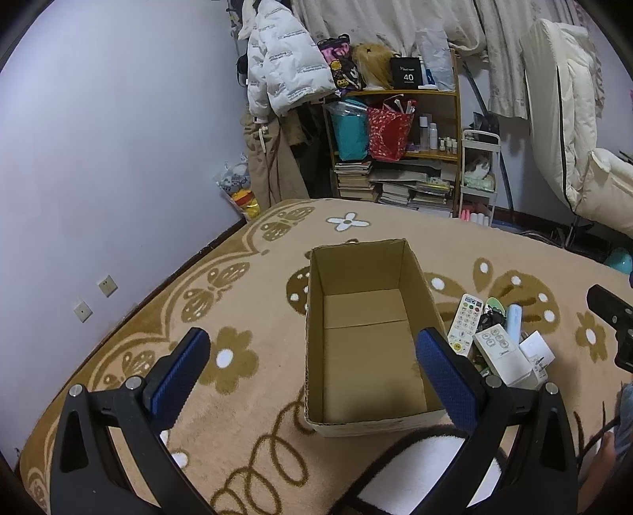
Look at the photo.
- depth at the spot at pixel (236, 253): 59.8 cm.
- closest to lens, the spot at pixel (273, 151) or the spot at pixel (193, 280): The spot at pixel (193, 280).
- the spot at pixel (502, 161) z-depth: 97.8 cm.
- the spot at pixel (193, 280)–the spot at pixel (502, 161) distance: 153.9 cm.
- the spot at pixel (461, 317) ↔ the spot at pixel (507, 356) distance: 10.6 cm.
- the spot at pixel (461, 317) or the spot at pixel (438, 182) farther away: The spot at pixel (438, 182).
- the spot at pixel (507, 356) depth (from camera): 22.3 cm.
- distance from the spot at pixel (236, 253) to the spot at pixel (438, 182): 103.8 cm.
